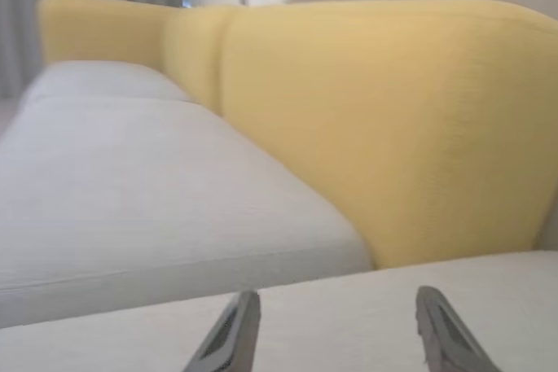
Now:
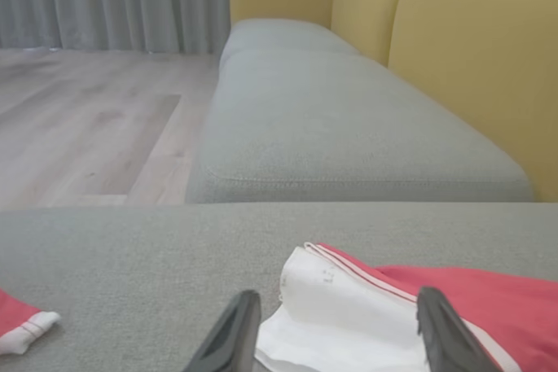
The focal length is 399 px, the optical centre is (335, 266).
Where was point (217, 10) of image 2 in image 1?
[30, 51]
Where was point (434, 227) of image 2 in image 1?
hidden
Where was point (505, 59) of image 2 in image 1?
[325, 111]
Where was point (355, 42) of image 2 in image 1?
[187, 88]
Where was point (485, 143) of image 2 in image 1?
[313, 201]
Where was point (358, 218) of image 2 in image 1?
[117, 353]
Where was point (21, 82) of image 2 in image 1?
out of view
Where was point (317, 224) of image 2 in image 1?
out of view
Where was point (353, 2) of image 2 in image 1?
[181, 46]
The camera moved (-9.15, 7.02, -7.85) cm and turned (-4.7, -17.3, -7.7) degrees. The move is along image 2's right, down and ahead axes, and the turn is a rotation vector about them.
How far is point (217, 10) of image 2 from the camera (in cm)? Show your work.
In image 1: (30, 51)
Lens distortion: too large to triangulate
Depth ≈ 314.1 cm
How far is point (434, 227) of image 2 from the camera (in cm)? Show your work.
In image 1: hidden, so can't triangulate
Depth ≈ 38.8 cm
